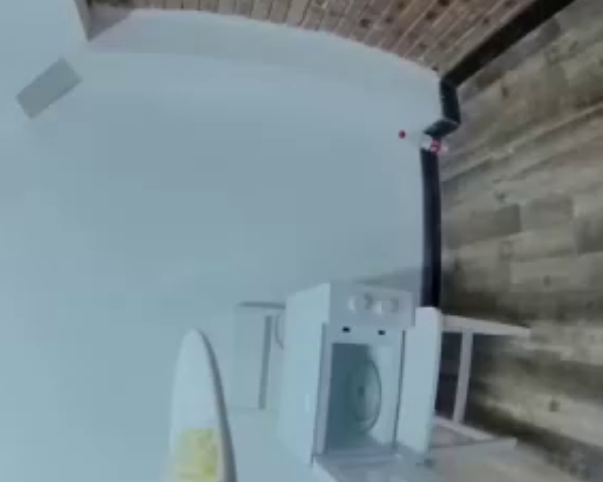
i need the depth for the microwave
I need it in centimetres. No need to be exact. 89 centimetres
